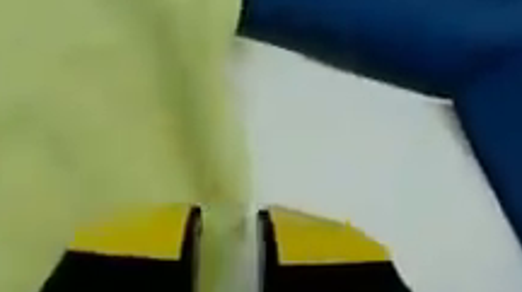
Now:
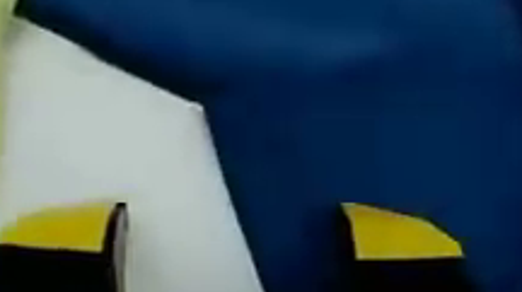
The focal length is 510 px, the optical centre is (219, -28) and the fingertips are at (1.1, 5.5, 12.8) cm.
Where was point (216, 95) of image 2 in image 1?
[461, 88]
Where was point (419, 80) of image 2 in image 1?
out of view
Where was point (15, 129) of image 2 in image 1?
[258, 149]
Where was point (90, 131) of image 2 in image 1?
[339, 140]
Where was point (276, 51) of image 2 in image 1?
[500, 38]
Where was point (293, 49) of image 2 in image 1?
[512, 34]
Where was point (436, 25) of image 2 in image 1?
out of view
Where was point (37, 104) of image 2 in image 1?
[277, 121]
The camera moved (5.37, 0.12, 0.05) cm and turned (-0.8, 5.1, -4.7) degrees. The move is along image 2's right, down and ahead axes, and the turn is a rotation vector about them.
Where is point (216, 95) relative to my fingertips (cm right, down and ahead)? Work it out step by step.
In image 1: (461, 88)
Lens distortion: too large to triangulate
Depth ≈ 13.9 cm
Right of the camera = (x − centre x) × depth / focal length = (216 − 219) × 13.9 / 510 = -0.1 cm
Down from the camera = (y − centre y) × depth / focal length = (95 − (-28)) × 13.9 / 510 = 3.4 cm
Offset = (right, down, depth) − fingertips = (-0.1, 3.4, 13.9) − (1.1, 5.5, 12.8) = (-1.2, -2.1, 1.1) cm
Between the fingers? no
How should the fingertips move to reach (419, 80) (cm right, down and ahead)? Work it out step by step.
In image 1: out of view, so can't triangulate
Depth ≈ 14.0 cm
Right of the camera ≈ 5.9 cm
Down from the camera ≈ 3.2 cm
Offset = (right, down, depth) − fingertips = (5.9, 3.2, 14.0) − (1.1, 5.5, 12.8) = (4.8, -2.3, 1.2) cm
Between the fingers? no
